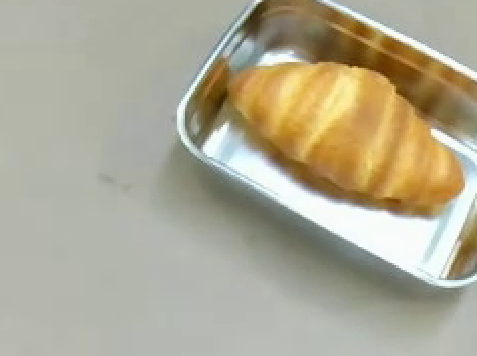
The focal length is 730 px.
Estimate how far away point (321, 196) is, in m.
0.426
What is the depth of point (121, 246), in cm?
41.0
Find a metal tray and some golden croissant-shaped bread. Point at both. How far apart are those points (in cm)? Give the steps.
Metal tray: at (449, 250), depth ≈ 41.9 cm
Golden croissant-shaped bread: at (337, 119), depth ≈ 40.3 cm
Difference across the image ≈ 10.1 cm
Depth difference = 41.9 - 40.3 = 1.6 cm
Straight-line distance = sqrt(difference across the image^2 + depth difference^2) = sqrt(10.1^2 + 1.6^2) = 10.2 cm
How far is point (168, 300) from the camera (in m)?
0.400
